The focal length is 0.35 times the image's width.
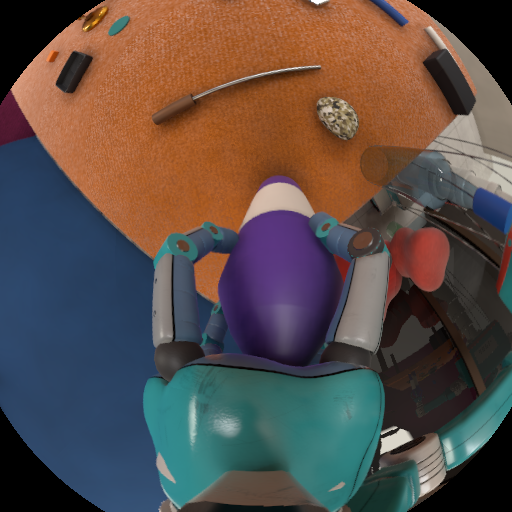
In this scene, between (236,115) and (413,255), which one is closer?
(236,115)

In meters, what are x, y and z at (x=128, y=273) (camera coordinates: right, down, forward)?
(-0.891, 0.122, 1.028)

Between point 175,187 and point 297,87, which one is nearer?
point 297,87

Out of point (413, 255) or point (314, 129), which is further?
point (413, 255)

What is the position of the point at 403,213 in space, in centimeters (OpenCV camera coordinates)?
(107.4, -31.0, 96.8)

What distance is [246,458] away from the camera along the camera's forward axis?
16 mm

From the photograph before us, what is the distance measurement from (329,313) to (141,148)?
353mm

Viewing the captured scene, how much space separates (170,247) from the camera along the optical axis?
0.062 m

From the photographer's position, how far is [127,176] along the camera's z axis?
25.5cm

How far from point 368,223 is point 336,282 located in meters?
1.227

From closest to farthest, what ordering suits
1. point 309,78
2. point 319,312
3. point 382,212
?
point 319,312
point 309,78
point 382,212

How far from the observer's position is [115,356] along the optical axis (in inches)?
25.40

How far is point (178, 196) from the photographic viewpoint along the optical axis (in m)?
0.280

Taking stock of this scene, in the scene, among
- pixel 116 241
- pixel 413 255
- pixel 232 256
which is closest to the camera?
pixel 232 256

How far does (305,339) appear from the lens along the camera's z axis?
62 millimetres

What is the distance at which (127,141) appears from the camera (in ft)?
0.716

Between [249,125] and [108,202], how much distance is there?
0.324 m

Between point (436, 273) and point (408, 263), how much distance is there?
148 millimetres

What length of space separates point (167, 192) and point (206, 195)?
0.074m

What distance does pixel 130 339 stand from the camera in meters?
0.780

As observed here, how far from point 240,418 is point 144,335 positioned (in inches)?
46.23

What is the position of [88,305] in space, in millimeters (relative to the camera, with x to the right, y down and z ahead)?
(-959, 283, 677)

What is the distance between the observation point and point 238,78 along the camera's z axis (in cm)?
17.3
